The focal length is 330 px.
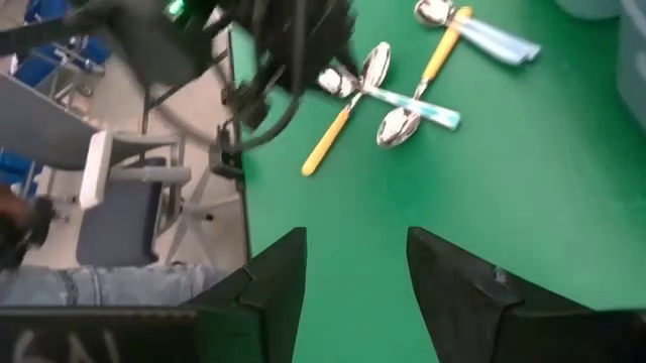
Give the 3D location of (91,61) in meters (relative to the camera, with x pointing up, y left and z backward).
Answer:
(1.225, 2.316, -3.194)

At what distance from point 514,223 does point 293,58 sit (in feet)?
0.790

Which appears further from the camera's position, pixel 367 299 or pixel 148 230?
pixel 148 230

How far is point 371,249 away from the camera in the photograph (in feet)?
1.180

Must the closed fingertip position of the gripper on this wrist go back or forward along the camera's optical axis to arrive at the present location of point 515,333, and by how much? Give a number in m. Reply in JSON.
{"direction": "back", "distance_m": 0.054}

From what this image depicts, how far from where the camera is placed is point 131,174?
1173mm

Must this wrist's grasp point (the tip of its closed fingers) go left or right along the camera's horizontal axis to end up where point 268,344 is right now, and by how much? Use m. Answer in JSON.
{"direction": "left", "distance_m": 0.021}

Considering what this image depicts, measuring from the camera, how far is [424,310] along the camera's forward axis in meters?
0.092

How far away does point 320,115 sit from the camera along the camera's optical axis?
45.2 centimetres

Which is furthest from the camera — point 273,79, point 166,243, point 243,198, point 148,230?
point 166,243

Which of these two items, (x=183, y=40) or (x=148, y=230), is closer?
(x=183, y=40)

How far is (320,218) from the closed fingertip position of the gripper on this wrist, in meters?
0.298

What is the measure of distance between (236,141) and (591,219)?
1.506 feet

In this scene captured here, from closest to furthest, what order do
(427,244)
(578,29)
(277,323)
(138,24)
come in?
(277,323) < (427,244) < (138,24) < (578,29)

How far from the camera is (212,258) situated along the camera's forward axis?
1.662m

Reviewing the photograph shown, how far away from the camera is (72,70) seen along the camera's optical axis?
10.488ft

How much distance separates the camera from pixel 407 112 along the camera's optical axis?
36.8 cm

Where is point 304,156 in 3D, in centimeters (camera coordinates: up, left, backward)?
(3.8, 2.9, -44.7)

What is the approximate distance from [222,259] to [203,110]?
40.42 inches

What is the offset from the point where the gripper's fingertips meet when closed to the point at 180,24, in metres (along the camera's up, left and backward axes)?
(0.115, 0.098, -0.086)

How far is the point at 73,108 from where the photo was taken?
3.197 meters

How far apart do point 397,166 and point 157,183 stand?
1.176 m

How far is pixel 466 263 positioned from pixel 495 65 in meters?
0.339

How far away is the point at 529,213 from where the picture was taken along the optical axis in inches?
11.49

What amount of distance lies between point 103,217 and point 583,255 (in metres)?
1.596

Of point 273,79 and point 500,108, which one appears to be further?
point 500,108

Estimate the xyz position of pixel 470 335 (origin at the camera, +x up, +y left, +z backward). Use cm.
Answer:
(-3.2, -3.1, -6.9)
